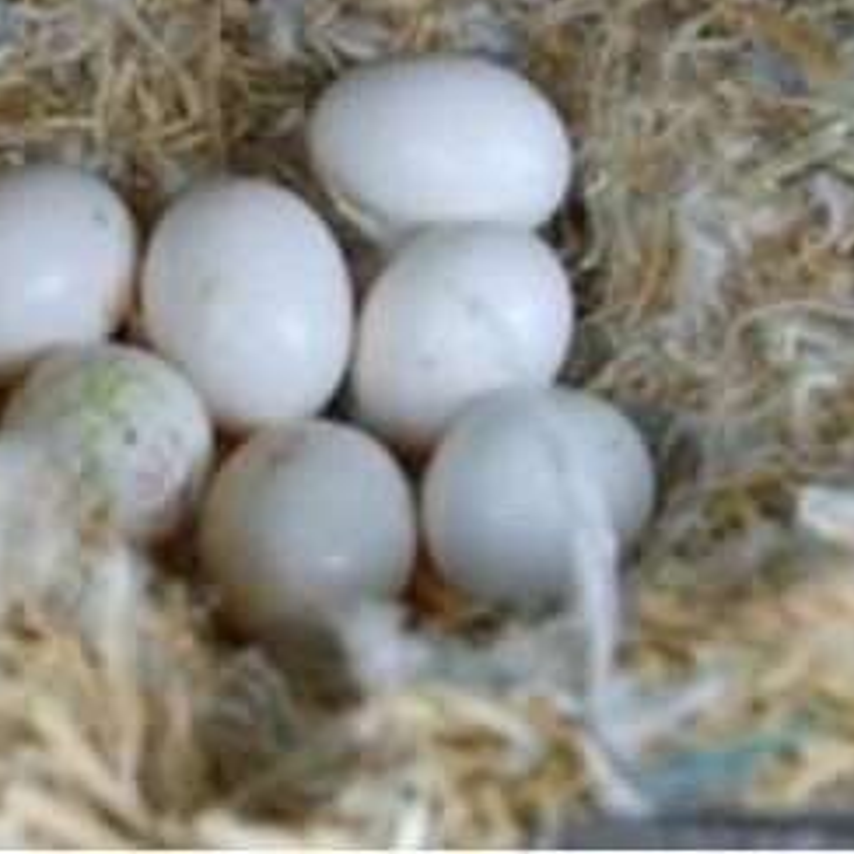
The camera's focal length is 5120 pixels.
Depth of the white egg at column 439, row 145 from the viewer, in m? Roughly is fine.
That's 0.56 metres.
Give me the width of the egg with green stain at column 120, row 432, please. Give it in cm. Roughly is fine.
That'd be about 2 centimetres.
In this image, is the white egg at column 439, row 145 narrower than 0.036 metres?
yes
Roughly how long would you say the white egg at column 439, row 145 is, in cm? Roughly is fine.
Approximately 3 centimetres.
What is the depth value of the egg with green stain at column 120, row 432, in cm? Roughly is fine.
Estimated at 54 centimetres.
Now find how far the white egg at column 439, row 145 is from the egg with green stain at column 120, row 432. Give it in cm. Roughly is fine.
Somewhere around 5 centimetres.
